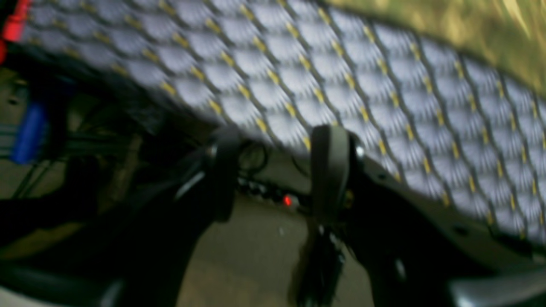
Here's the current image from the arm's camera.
Q: i need the depth for the spot at column 421, row 182
A: ~18.7 cm
Q: i need the depth for the spot at column 361, row 74
A: ~18.6 cm
Q: i need the depth for the spot at column 60, row 48
A: ~18.2 cm
Q: i need the depth for the spot at column 497, row 169
A: ~18.8 cm
Q: i need the depth for the spot at column 263, row 82
A: ~18.5 cm
